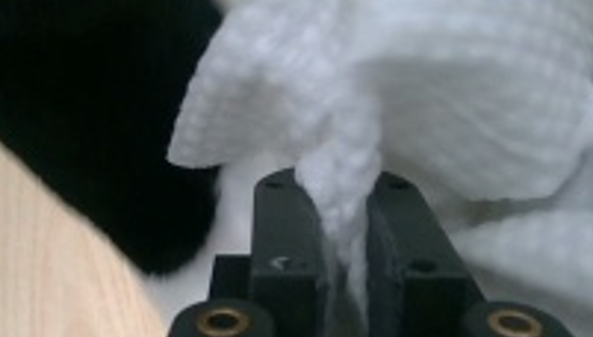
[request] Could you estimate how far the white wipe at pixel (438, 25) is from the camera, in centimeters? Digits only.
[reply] 7.8
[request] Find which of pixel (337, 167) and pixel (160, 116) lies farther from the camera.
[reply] pixel (160, 116)
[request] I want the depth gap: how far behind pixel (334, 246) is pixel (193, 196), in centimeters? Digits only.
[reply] 2.9
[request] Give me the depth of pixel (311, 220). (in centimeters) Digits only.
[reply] 8.7
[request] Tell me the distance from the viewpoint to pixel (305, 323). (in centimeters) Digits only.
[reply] 7.4
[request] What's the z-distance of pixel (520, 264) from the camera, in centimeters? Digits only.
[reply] 9.1
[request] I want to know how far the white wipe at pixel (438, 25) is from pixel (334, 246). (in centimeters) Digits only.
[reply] 3.4
